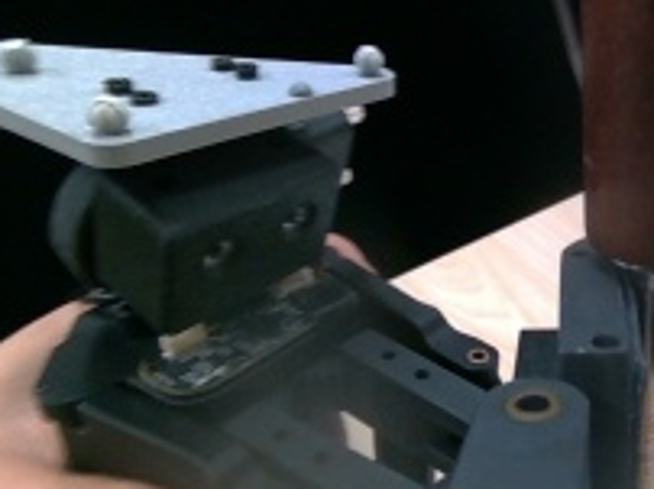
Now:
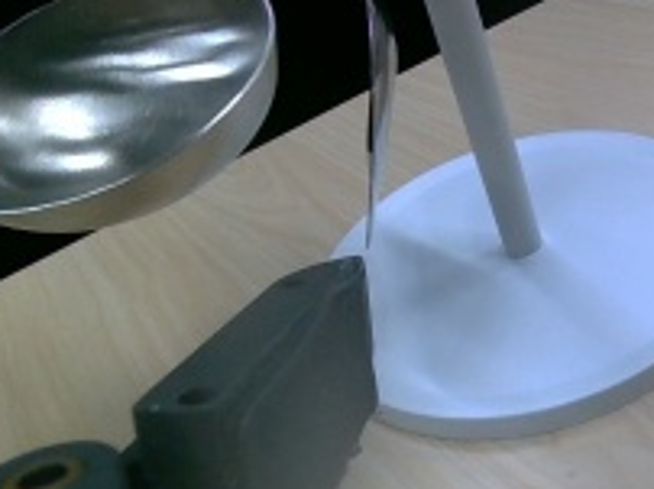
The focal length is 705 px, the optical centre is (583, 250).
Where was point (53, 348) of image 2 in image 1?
hidden
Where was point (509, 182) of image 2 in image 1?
out of view
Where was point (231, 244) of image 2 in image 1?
hidden
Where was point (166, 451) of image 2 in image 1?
on the gripper
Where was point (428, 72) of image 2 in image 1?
hidden
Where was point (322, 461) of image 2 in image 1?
on the gripper
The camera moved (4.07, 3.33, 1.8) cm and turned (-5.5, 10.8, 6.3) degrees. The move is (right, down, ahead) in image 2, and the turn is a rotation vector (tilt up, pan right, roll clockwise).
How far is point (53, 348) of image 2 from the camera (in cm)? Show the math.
Same point in image 1: hidden, so can't triangulate
Depth ≈ 36.0 cm
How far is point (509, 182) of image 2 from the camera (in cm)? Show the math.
Same point in image 1: out of view, so can't triangulate
Depth ≈ 30.7 cm
